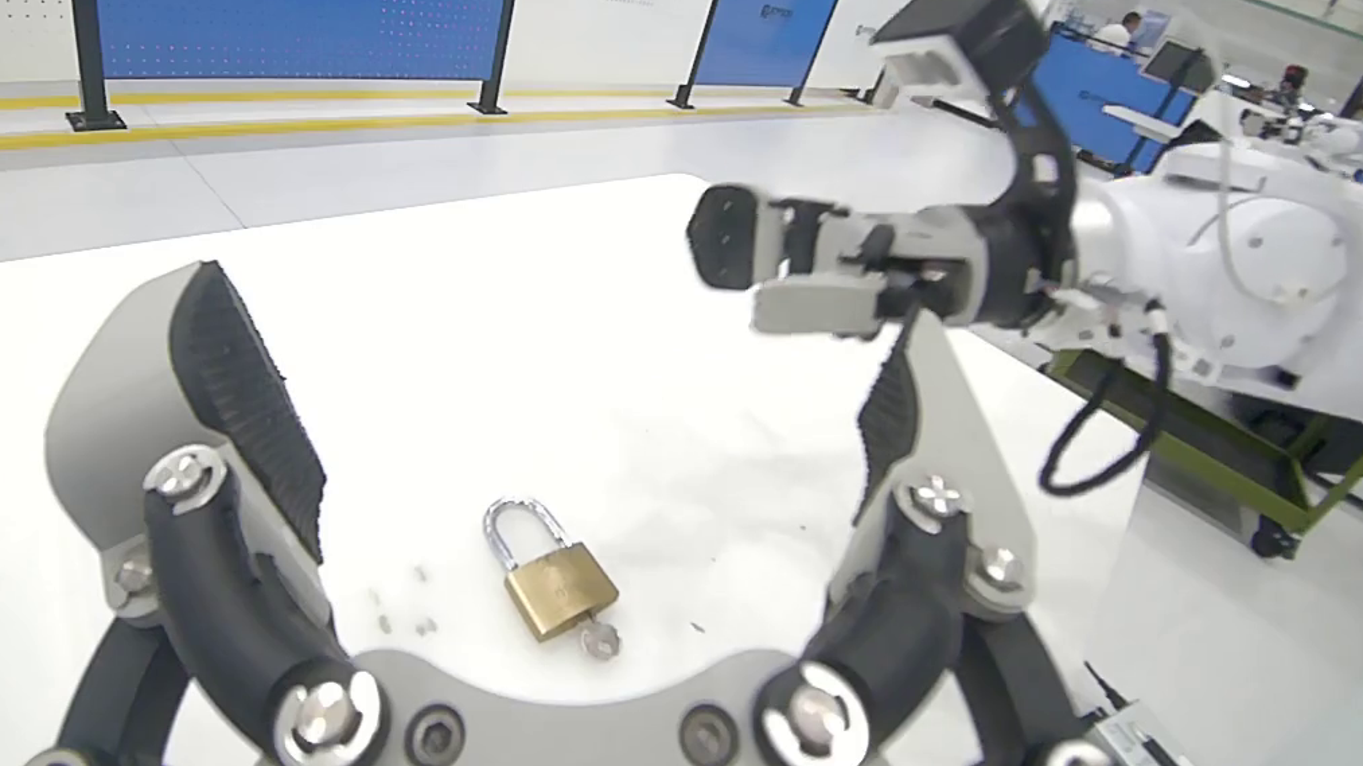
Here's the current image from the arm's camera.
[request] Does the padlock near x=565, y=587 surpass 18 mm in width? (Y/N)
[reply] Y
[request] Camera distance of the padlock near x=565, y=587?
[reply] Approximately 31.1 cm
